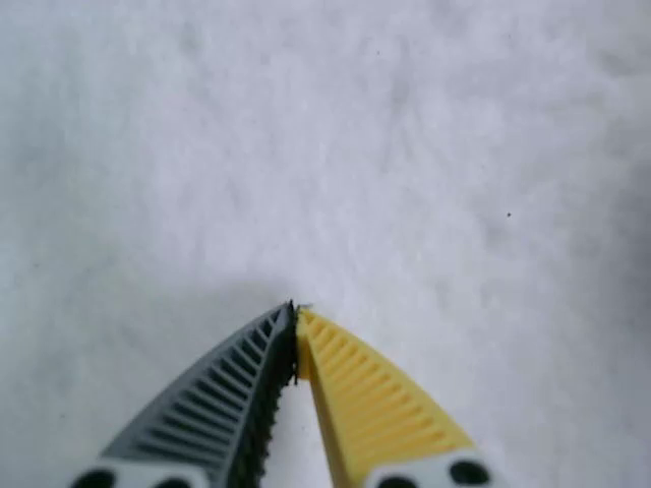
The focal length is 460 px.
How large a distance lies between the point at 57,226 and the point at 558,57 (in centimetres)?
17.0

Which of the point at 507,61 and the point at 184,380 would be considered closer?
the point at 184,380

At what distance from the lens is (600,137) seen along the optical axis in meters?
0.141

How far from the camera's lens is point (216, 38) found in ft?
0.507

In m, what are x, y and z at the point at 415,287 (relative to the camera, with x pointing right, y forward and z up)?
(0.027, 0.140, -0.013)

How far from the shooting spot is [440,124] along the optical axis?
14.5 cm

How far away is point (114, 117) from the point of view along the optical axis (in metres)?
0.154

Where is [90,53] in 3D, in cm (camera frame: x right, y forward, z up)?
(-8.1, 15.7, 6.5)

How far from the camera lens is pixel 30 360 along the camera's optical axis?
146 millimetres

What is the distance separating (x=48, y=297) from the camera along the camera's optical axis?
0.487ft

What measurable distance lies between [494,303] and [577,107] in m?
0.066

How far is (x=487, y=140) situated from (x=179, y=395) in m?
0.114

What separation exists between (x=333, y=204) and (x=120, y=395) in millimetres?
89

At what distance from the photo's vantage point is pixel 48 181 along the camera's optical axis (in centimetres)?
15.3

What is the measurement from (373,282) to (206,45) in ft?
0.317

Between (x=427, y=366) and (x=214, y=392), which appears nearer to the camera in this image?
(x=214, y=392)

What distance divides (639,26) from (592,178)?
0.052 metres

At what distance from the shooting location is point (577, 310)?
0.136 meters

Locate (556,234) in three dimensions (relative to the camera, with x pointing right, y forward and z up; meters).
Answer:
(0.069, 0.139, 0.003)

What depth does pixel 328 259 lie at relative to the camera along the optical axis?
0.470 feet
